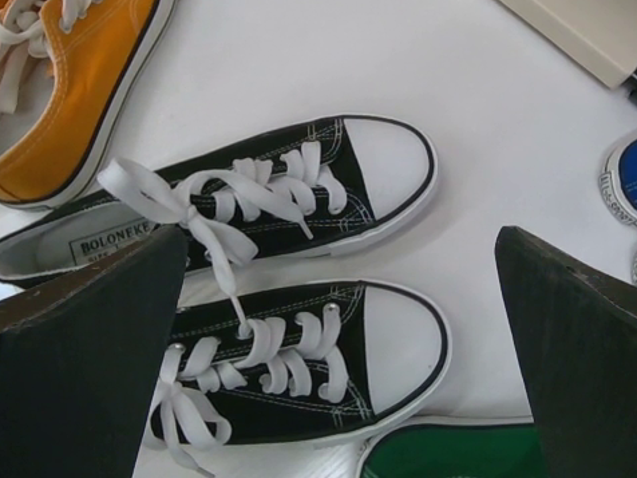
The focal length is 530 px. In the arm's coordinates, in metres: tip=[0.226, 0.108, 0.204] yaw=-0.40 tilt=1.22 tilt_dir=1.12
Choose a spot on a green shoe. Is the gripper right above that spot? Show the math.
Green shoe: at (434, 451)
Where the gripper would land: (303, 300)
Offset right in the image ≈ 0.071 m
Offset up in the image ≈ -0.078 m
Image right, in the arm's axes = (cos(yaw), sin(yaw)) = (cos(-0.40), sin(-0.40)) = (0.921, -0.389)
Image up, in the arm's axes = (-sin(yaw), cos(yaw)) = (0.389, 0.921)
Move = offset right * image right + offset up * image up = 0.071 * (0.921, -0.389) + (-0.078) * (0.389, 0.921) = (0.035, -0.099) m
Goal = tip + move = (0.226, 0.108) + (0.035, -0.099) = (0.261, 0.009) m
Length of the move = sqrt(0.035^2 + (-0.099)^2) = 0.105 m
Lined up (within 0.02 m)? 0.105 >= 0.02, so no
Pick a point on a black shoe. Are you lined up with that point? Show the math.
Black shoe: at (339, 360)
Where the gripper would land: (303, 300)
Offset right in the image ≈ 0.019 m
Offset up in the image ≈ -0.032 m
Image right, in the arm's axes = (cos(yaw), sin(yaw)) = (cos(-0.40), sin(-0.40)) = (0.921, -0.389)
Image up, in the arm's axes = (-sin(yaw), cos(yaw)) = (0.389, 0.921)
Move = offset right * image right + offset up * image up = 0.019 * (0.921, -0.389) + (-0.032) * (0.389, 0.921) = (0.005, -0.037) m
Goal = tip + move = (0.226, 0.108) + (0.005, -0.037) = (0.231, 0.071) m
Length of the move = sqrt(0.005^2 + (-0.037)^2) = 0.037 m
Lined up (within 0.02 m)? 0.037 >= 0.02, so no
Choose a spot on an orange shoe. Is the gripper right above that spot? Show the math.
Orange shoe: at (79, 27)
Where the gripper would land: (303, 300)
Offset right in the image ≈ -0.139 m
Offset up in the image ≈ 0.153 m
Image right, in the arm's axes = (cos(yaw), sin(yaw)) = (cos(-0.40), sin(-0.40)) = (0.921, -0.389)
Image up, in the arm's axes = (-sin(yaw), cos(yaw)) = (0.389, 0.921)
Move = offset right * image right + offset up * image up = -0.139 * (0.921, -0.389) + 0.153 * (0.389, 0.921) = (-0.069, 0.195) m
Goal = tip + move = (0.226, 0.108) + (-0.069, 0.195) = (0.157, 0.303) m
Length of the move = sqrt((-0.069)^2 + 0.195^2) = 0.207 m
Lined up (within 0.02 m)? 0.207 >= 0.02, so no
